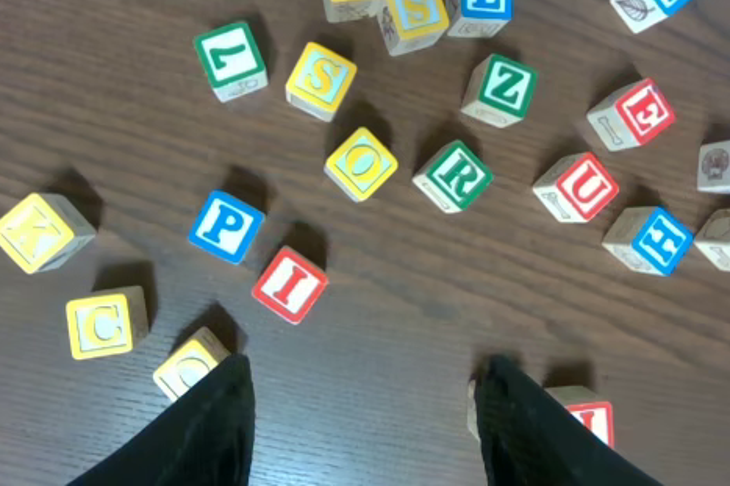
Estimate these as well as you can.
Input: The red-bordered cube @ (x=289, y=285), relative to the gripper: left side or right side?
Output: left
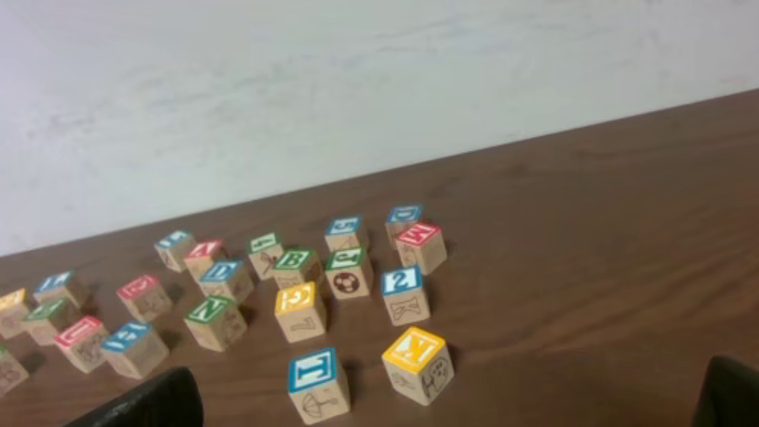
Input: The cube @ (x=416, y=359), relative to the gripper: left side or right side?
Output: left
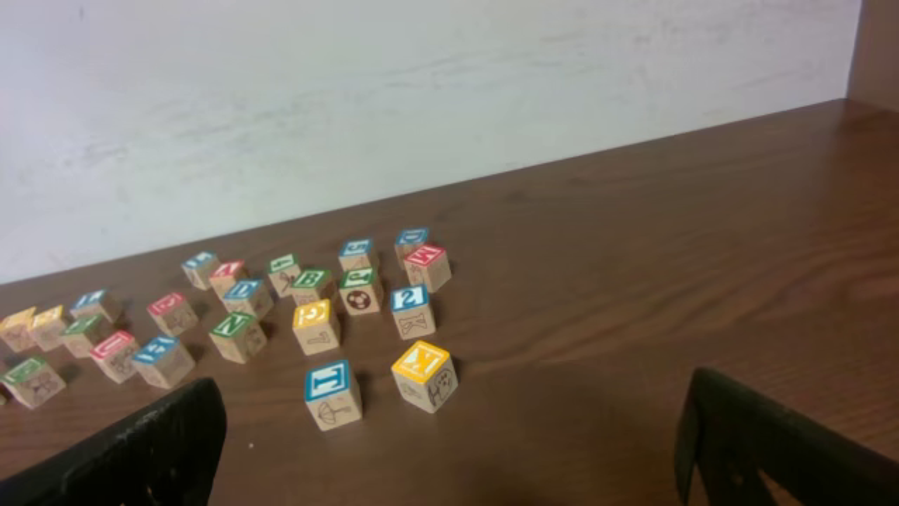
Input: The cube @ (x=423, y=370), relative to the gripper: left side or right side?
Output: left
